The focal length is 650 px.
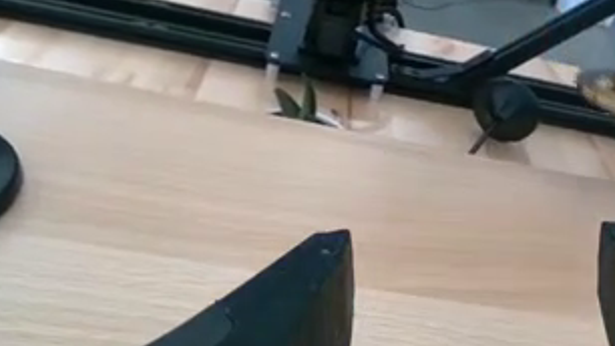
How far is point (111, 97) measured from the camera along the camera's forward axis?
1.022 feet

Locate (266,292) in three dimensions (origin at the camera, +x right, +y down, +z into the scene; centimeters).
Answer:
(-0.5, 1.4, 8.1)

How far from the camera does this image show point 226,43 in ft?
2.213

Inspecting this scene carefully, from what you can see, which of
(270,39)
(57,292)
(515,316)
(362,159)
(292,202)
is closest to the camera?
(57,292)

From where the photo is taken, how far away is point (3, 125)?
11.13 inches

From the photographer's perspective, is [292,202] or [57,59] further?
[57,59]

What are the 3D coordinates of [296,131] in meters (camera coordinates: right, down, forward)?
(-0.004, -0.020, 0.316)

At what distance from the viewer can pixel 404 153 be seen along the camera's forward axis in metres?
0.319

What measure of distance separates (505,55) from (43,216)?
1.715 ft

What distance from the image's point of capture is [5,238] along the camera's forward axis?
9.25 inches

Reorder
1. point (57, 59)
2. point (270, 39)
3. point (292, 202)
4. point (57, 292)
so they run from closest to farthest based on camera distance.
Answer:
point (57, 292) → point (292, 202) → point (57, 59) → point (270, 39)

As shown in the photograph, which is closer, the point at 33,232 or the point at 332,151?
the point at 33,232

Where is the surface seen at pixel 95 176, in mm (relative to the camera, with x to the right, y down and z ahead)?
(-79, 1, 267)

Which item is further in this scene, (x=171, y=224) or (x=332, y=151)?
(x=332, y=151)

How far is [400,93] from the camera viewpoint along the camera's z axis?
2.235ft

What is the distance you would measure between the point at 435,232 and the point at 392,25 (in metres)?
0.597

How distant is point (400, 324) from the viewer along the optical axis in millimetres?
229

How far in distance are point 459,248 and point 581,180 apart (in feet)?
0.347

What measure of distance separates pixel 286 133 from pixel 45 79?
0.110 m

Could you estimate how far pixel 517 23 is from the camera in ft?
10.933

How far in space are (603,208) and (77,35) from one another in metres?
0.529

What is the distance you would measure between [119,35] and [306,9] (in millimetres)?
200

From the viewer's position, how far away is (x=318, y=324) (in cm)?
8.2
